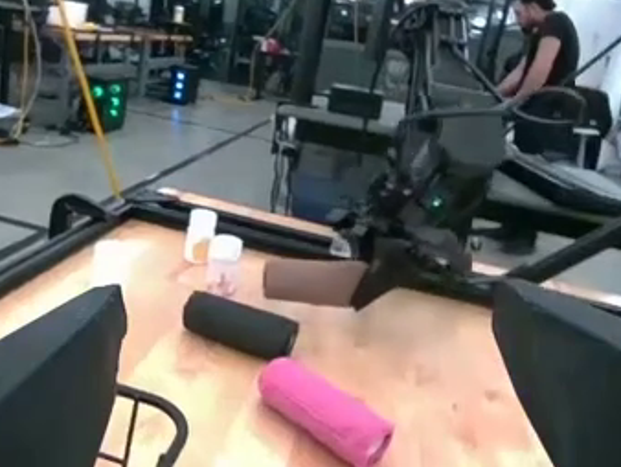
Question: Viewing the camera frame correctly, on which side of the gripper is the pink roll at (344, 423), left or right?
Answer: Right.

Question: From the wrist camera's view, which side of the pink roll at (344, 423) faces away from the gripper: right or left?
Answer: Right.

